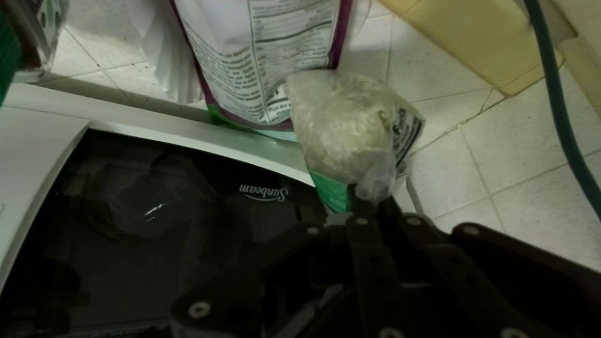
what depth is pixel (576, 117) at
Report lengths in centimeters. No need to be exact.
29cm
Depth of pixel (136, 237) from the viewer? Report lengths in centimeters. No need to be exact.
25cm
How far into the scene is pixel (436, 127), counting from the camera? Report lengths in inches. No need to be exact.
15in
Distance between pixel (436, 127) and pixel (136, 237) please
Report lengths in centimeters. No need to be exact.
31cm
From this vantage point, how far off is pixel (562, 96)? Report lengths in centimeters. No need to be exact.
24cm
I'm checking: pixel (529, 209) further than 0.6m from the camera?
No
